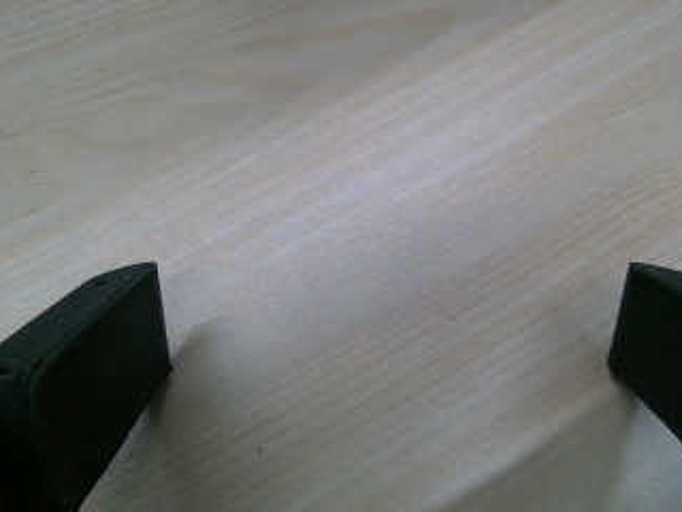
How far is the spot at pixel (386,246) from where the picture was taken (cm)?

From where the picture was taken, the spot at pixel (386,246) is about 11.5 centimeters away.

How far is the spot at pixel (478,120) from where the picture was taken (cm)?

From where the picture was taken, the spot at pixel (478,120) is about 13.2 centimeters away.

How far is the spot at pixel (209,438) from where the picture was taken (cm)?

From where the picture was taken, the spot at pixel (209,438) is about 9.7 centimeters away.

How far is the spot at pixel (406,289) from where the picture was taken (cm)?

From where the picture was taken, the spot at pixel (406,289) is about 11.0 centimeters away.

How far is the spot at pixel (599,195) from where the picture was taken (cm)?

From where the picture was taken, the spot at pixel (599,195) is about 12.0 centimeters away.

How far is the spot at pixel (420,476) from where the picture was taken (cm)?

From where the picture was taken, the spot at pixel (420,476) is about 9.3 centimeters away.

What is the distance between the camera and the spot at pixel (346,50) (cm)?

The photo places the spot at pixel (346,50) at a depth of 14.6 centimeters.

